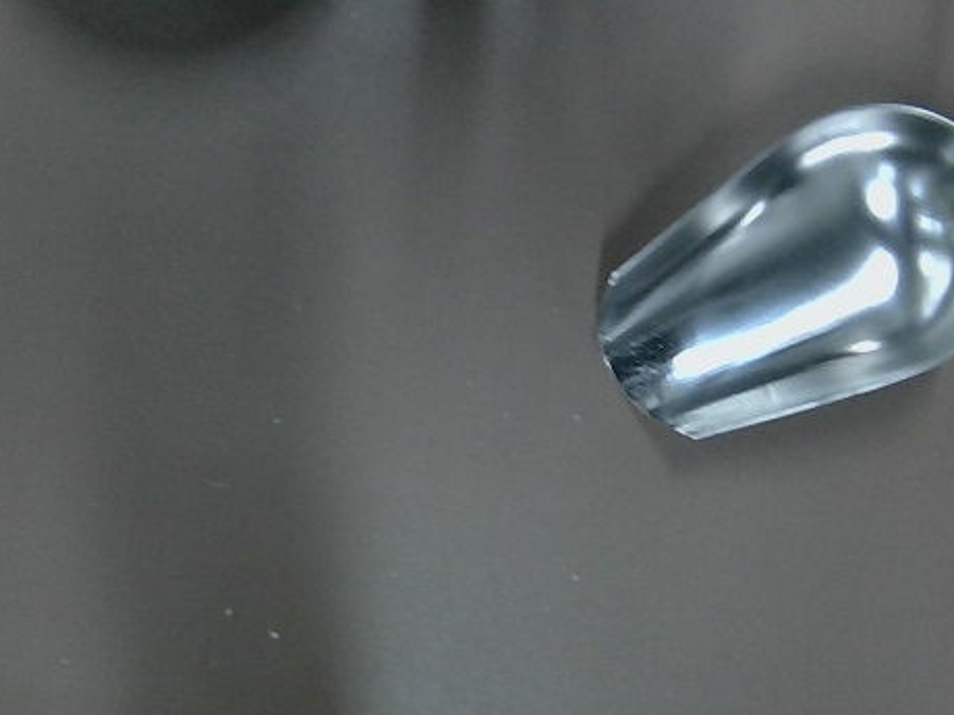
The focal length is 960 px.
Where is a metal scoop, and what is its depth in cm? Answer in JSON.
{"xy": [853, 260], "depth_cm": 34.8}
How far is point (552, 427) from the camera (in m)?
0.37
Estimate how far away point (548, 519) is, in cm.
37.5
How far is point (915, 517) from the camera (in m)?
0.38
